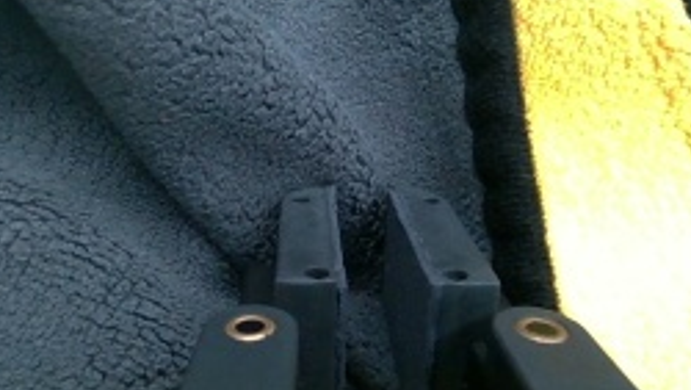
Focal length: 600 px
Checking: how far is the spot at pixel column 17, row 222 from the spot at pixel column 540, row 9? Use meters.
0.137 meters.
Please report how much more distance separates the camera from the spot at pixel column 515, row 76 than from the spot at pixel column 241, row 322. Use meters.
0.067 meters.
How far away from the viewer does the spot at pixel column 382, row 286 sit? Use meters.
0.115 meters.
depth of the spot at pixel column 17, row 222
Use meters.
0.096 meters.
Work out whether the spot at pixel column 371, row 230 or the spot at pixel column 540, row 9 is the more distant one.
The spot at pixel column 540, row 9.
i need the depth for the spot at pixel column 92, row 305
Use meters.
0.093 meters.
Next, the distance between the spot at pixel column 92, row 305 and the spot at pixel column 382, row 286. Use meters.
0.052 meters.
